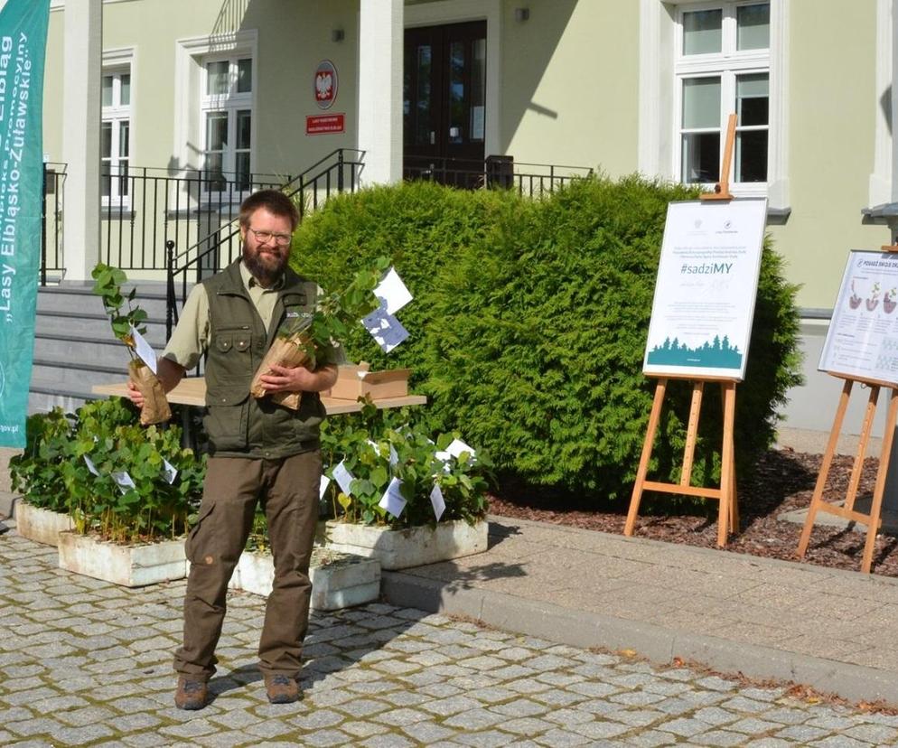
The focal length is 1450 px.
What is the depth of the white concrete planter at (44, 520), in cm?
839.8
